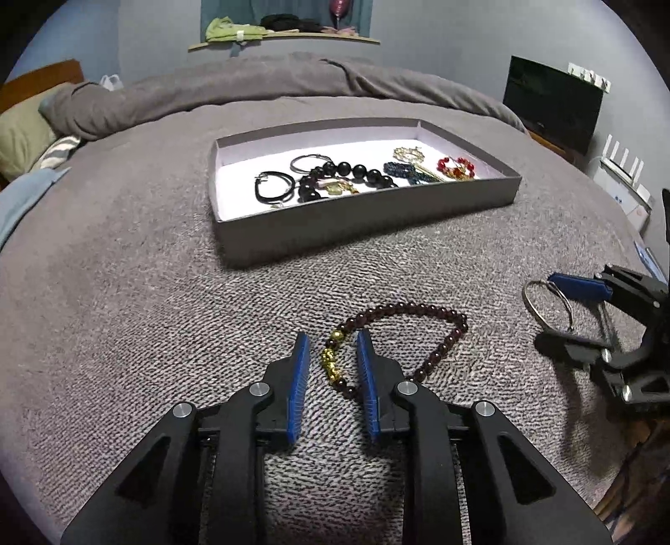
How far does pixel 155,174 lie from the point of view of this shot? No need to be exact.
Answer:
About 25 centimetres.
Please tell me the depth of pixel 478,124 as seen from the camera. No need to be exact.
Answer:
About 55 centimetres.
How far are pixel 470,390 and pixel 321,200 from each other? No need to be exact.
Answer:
About 12 centimetres.
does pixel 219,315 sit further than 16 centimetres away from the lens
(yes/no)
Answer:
No.
